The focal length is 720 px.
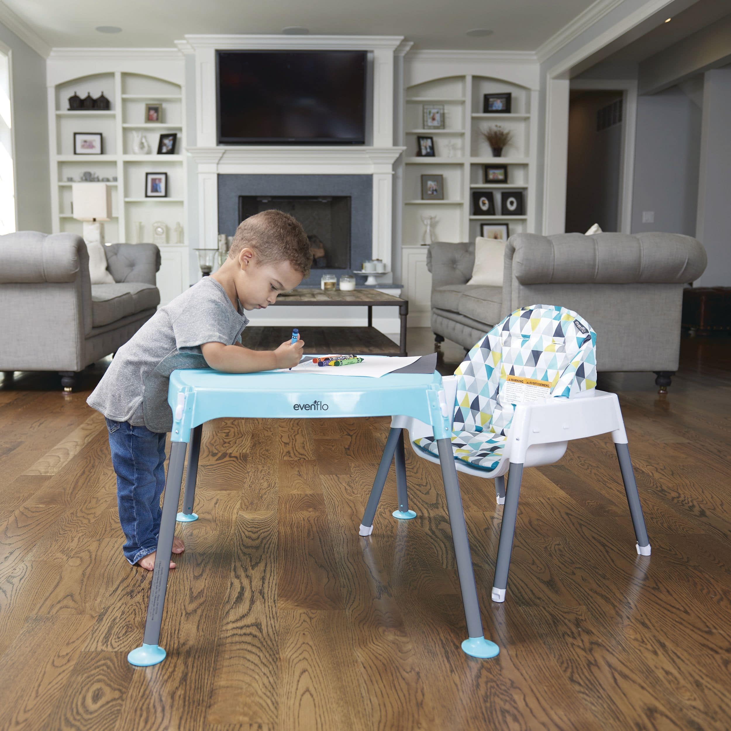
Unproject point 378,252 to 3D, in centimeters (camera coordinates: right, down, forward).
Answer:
(12, -102, 649)

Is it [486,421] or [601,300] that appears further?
[601,300]

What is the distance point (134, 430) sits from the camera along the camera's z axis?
1.38 metres

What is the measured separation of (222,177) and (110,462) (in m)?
4.61

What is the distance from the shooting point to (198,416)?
1.07 metres

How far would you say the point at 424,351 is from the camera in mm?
4785

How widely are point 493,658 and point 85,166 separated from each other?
6.64m

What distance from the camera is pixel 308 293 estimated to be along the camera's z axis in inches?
175

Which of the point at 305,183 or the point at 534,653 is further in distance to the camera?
the point at 305,183

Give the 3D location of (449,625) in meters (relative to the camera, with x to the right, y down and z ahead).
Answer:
(0.14, 0.44, 1.22)

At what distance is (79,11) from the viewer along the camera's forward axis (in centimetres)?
539

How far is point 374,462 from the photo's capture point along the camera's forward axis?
2271 mm

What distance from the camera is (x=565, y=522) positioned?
1.73m

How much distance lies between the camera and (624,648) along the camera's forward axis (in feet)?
3.72

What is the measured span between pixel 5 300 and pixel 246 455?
1.58 meters

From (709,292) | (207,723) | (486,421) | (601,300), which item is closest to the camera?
(207,723)

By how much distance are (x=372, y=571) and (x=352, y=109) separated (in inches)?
216

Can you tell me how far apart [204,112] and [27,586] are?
556 cm

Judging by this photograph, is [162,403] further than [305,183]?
No

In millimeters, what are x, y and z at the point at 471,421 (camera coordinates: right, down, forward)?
(249, 131, 1689)

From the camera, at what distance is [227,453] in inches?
93.0

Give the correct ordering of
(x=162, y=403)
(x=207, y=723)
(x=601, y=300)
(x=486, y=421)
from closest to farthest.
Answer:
(x=207, y=723)
(x=162, y=403)
(x=486, y=421)
(x=601, y=300)

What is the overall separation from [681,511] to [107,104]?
629 centimetres
